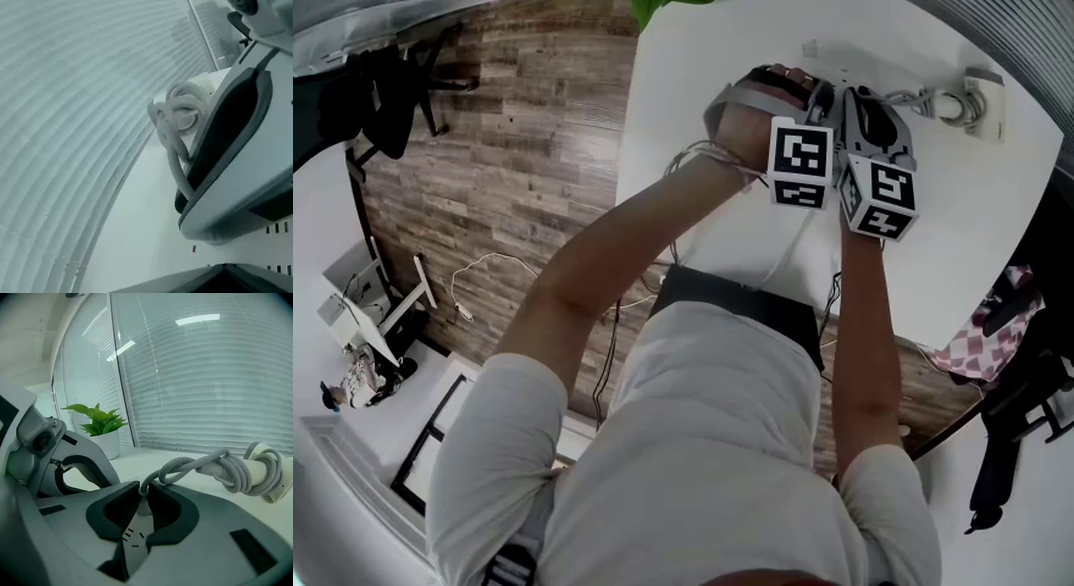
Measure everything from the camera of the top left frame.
Seen from the camera, point x=193, y=263 lies at a depth of 126 mm.
In the real scene, point x=122, y=285 and point x=101, y=107 are separated by 322 mm, point to point.
Point x=113, y=178 has a depth from the camera of 372 mm.
